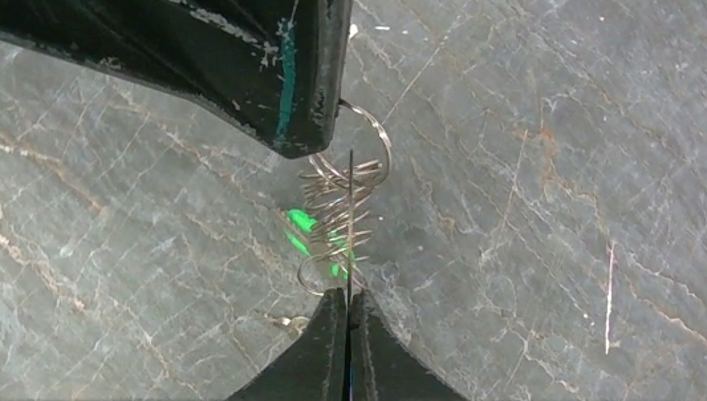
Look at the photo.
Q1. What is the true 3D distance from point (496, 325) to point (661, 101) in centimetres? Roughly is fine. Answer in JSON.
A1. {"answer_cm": 18}

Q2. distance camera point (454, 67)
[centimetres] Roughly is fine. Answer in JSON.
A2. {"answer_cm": 33}

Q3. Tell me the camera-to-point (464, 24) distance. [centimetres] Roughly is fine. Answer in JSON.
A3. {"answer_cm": 33}

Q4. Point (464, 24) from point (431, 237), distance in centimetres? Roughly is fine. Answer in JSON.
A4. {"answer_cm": 12}

